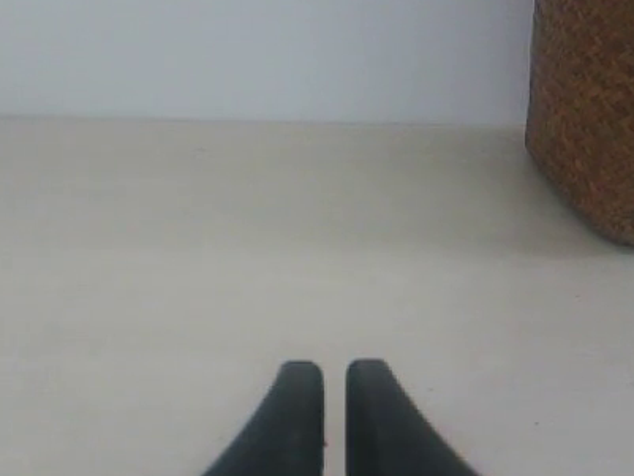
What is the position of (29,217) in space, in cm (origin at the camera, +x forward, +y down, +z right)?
(54.1, -1.4, -19.6)

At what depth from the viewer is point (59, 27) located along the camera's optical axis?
2.140 feet

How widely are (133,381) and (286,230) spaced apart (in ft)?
0.550

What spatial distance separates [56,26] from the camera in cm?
65.2

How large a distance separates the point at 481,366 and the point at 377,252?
0.122 metres

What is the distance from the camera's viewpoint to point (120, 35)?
65.4cm

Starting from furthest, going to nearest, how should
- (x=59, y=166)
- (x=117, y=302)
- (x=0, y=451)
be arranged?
(x=59, y=166), (x=117, y=302), (x=0, y=451)

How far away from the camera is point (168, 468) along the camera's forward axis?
352 millimetres

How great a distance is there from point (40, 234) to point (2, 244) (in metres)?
0.024

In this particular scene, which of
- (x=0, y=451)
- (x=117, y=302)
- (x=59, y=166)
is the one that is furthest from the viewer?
(x=59, y=166)

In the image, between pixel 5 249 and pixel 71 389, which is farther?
pixel 5 249

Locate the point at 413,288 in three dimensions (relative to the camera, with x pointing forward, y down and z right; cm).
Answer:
(47.2, 3.1, 5.9)

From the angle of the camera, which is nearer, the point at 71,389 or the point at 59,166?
the point at 71,389

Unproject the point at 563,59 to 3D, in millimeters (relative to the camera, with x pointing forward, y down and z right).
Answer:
(505, -117, 161)

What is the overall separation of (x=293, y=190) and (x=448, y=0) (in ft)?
0.684

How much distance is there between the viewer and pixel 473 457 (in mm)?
357

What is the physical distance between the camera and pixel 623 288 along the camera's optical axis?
0.474 meters

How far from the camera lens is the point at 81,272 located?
0.485 m

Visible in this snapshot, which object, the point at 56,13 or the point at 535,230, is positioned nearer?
the point at 535,230

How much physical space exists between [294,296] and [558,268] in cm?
17.0

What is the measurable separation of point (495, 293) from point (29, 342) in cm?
26.7

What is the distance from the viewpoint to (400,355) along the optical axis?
41.9 centimetres

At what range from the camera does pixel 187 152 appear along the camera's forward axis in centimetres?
63.4
